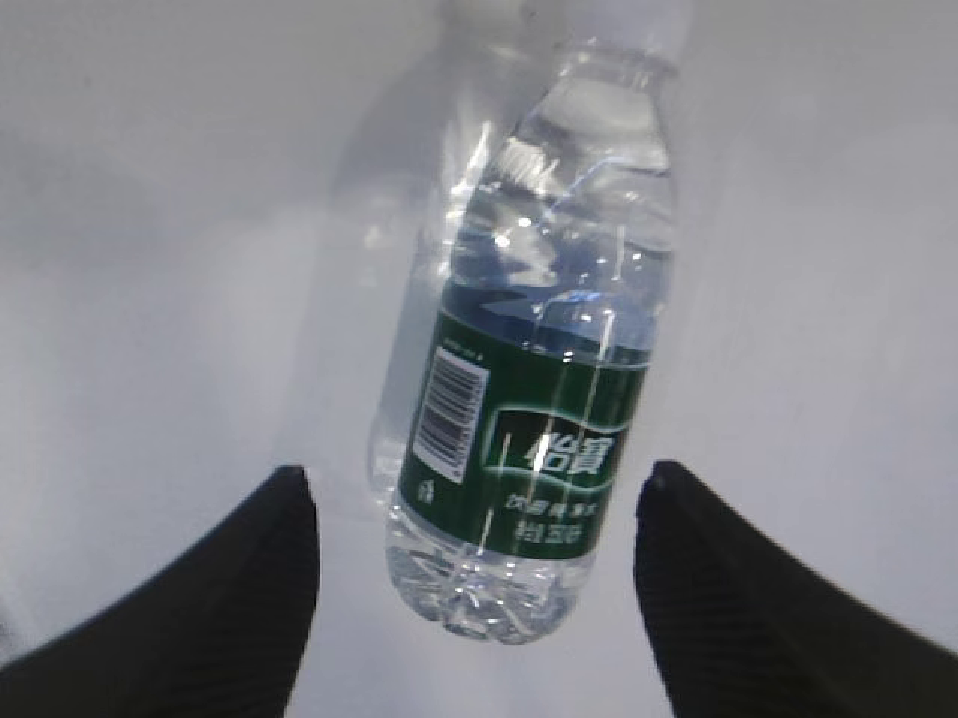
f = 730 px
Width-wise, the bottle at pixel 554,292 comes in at 5.6 cm.
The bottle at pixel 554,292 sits 18.2 cm from the camera.
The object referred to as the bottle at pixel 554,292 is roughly 15.8 cm long.
